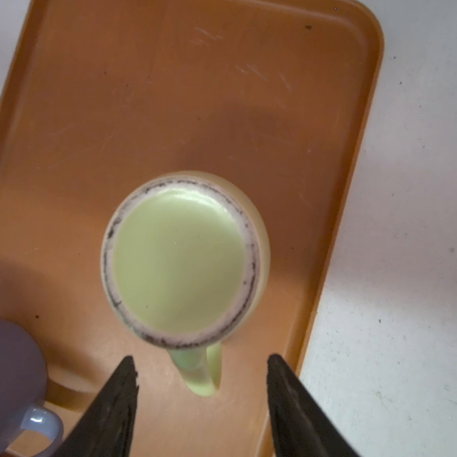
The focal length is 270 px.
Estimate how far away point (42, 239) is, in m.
0.211
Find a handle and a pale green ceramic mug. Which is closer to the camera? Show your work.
Handle: pixel (42, 421), depth ≈ 18.0 cm
Pale green ceramic mug: pixel (184, 248), depth ≈ 9.6 cm
Comparison: 9.6 < 18.0
Answer: pale green ceramic mug
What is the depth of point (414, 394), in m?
0.178
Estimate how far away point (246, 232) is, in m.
0.093
